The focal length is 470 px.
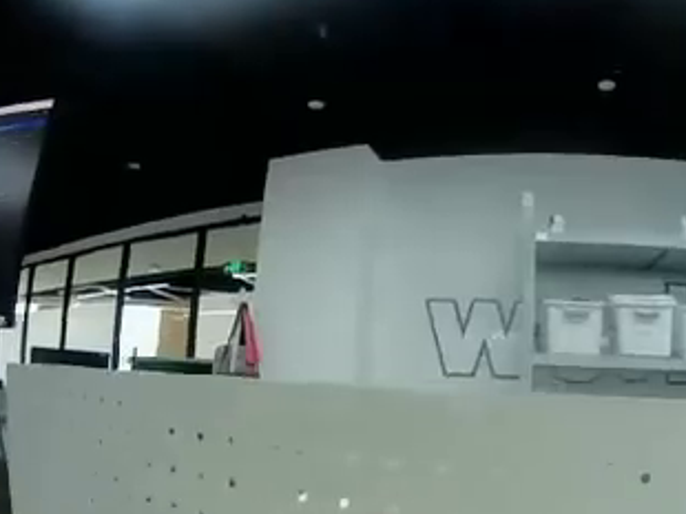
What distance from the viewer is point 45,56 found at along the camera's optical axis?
7.137 ft

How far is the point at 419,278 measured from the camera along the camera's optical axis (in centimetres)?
275.1

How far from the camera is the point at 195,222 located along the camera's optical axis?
4.19m

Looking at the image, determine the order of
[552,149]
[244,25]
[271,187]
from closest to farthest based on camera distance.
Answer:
[244,25] → [552,149] → [271,187]

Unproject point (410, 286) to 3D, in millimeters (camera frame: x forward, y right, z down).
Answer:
(2751, 398, 173)

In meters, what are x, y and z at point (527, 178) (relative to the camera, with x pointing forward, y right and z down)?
(2.676, 1.097, -0.518)

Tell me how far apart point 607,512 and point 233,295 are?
3908mm

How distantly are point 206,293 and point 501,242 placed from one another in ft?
8.47

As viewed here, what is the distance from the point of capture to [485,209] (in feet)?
8.93

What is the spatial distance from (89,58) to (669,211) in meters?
3.42

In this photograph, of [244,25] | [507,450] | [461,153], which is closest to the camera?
[507,450]

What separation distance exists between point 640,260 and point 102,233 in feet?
15.42

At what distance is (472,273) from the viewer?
2.64 metres

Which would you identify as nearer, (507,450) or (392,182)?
(507,450)

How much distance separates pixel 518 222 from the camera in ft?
8.60

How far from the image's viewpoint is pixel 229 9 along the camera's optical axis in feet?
6.66

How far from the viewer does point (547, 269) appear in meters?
2.38

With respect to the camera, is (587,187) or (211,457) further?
(587,187)

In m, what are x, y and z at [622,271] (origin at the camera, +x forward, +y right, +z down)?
(2.193, 1.481, 0.006)

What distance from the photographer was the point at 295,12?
204.7cm

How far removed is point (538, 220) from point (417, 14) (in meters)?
1.35

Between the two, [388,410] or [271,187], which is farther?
[271,187]

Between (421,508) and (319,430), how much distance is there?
6.9cm
